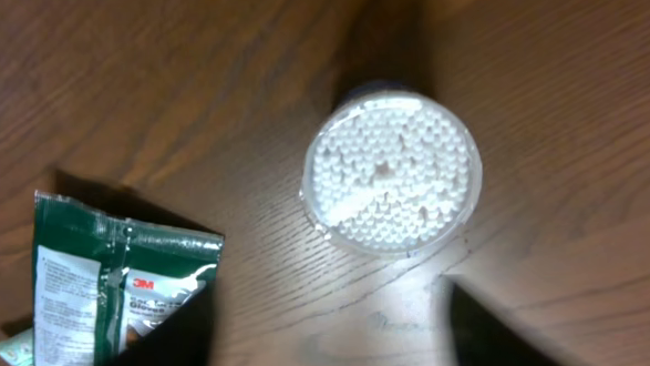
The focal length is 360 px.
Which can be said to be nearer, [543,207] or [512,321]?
[543,207]

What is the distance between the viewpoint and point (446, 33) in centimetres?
21.3

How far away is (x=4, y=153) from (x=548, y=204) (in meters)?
0.408

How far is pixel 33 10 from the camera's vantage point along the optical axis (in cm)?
23.5

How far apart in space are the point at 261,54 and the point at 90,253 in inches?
7.83

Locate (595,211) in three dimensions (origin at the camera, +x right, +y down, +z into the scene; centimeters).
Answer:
(18.6, 1.9, 24.4)

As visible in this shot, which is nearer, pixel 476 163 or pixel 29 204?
pixel 476 163

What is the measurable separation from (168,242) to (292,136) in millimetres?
126

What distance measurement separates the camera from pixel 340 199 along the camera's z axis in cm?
16.9

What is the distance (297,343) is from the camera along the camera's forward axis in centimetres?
32.1

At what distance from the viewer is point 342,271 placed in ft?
0.938

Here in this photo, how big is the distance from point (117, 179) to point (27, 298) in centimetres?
17.4

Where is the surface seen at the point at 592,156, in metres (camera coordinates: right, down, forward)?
(0.175, -0.017, 0.231)

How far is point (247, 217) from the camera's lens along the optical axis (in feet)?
0.907

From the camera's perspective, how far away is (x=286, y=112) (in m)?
0.242

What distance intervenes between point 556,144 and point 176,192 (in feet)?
0.884

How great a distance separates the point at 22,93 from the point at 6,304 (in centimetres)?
21.6

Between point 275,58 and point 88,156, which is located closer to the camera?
point 275,58

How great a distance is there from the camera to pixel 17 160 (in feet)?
0.919

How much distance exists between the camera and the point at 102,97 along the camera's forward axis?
252 millimetres

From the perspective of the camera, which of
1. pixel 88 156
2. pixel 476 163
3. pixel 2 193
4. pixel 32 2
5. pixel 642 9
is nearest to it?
pixel 476 163

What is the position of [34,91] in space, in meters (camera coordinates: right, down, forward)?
(-0.209, -0.066, 0.256)

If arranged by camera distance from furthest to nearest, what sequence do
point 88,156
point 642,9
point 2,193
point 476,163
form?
point 2,193, point 88,156, point 642,9, point 476,163
